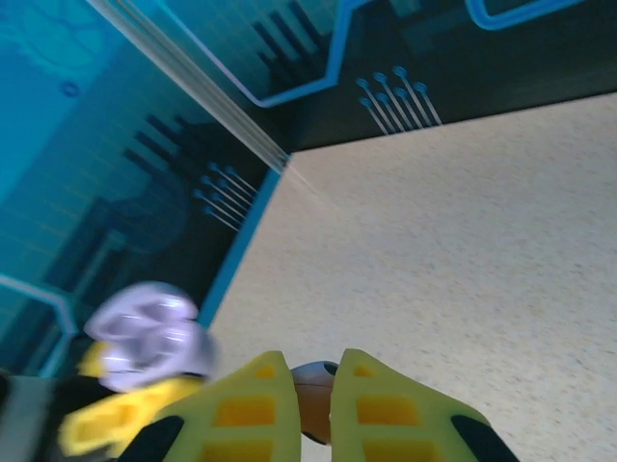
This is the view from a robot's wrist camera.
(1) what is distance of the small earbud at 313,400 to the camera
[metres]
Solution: Approximately 0.091 m.
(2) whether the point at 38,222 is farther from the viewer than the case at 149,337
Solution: Yes
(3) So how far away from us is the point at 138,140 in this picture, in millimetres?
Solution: Approximately 737 mm.
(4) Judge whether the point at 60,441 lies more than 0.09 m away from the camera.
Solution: Yes
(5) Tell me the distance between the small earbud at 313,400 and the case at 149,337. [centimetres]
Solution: Roughly 9.9 cm.
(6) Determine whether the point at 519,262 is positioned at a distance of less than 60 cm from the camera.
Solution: Yes
